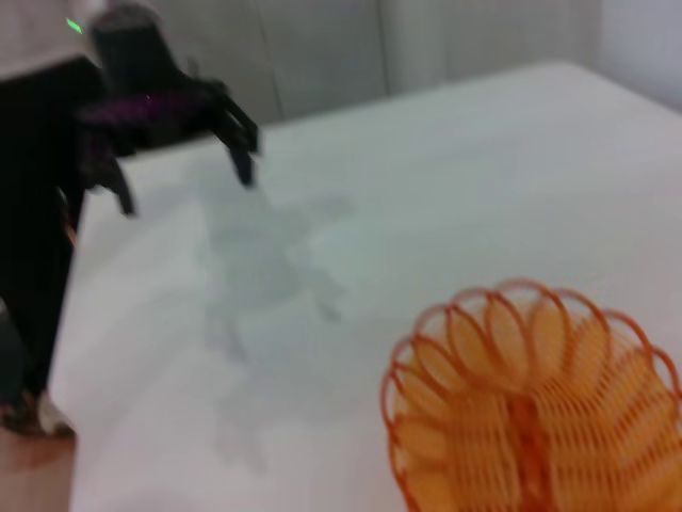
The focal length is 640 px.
The range from the camera to pixel 171,272 is 55.8 centimetres.
The camera's distance to pixel 553,64 comes out to 86.2 centimetres.
The distance between the lens and pixel 216,275 is 54.4 centimetres.
Of the two, pixel 638,49 and pixel 254,110, the farther is pixel 254,110.
Pixel 347,383 has a depth from the camera of 42.0 centimetres.
